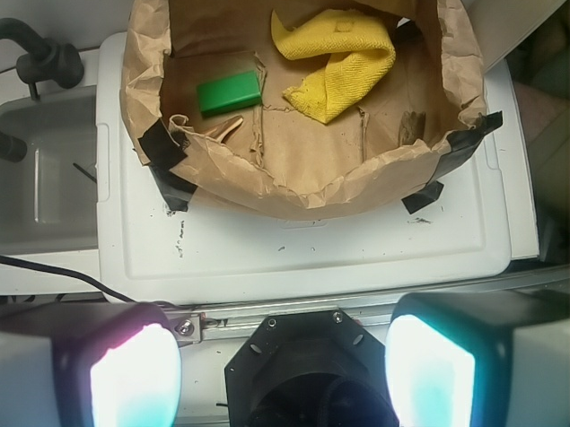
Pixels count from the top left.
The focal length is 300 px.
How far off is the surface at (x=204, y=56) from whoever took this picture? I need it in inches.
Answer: ~11.8 inches
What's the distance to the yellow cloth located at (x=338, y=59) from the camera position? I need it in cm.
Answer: ~28.2 centimeters
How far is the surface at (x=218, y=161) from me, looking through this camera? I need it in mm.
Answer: ~178 millimeters
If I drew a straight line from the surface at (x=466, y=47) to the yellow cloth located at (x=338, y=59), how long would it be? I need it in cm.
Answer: ~11.3 centimeters
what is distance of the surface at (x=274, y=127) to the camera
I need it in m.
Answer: ~0.300 meters
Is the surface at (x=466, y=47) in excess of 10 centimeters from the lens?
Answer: Yes
